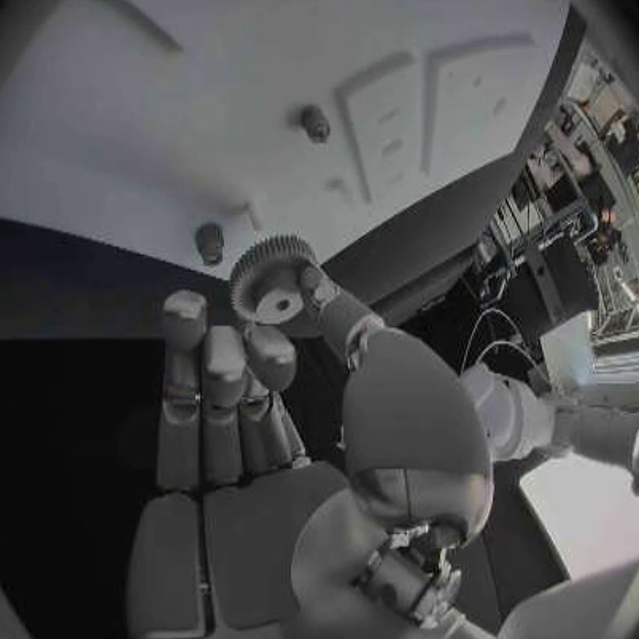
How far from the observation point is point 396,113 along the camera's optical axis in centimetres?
12.1

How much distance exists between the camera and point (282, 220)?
0.183 metres

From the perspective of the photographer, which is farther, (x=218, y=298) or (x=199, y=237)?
(x=218, y=298)

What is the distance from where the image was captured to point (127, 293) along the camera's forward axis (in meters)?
0.150

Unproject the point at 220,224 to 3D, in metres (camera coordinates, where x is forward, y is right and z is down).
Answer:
(0.150, -0.075, -0.059)

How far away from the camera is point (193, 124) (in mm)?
82

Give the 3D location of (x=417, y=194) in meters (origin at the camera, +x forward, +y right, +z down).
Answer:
(0.231, 0.118, -0.122)

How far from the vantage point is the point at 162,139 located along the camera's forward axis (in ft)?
0.255

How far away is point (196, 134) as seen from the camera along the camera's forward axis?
87 millimetres

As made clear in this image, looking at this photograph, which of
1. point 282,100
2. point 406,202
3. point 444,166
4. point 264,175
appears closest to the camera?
point 282,100

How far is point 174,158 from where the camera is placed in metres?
0.090

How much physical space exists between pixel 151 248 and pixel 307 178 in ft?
0.413

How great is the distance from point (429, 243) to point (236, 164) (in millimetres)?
427

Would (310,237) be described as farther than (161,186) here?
Yes

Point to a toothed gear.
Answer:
(272,283)

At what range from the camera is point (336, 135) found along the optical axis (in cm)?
12.8

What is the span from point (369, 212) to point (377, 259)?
0.161 meters

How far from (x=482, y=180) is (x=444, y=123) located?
0.186 metres
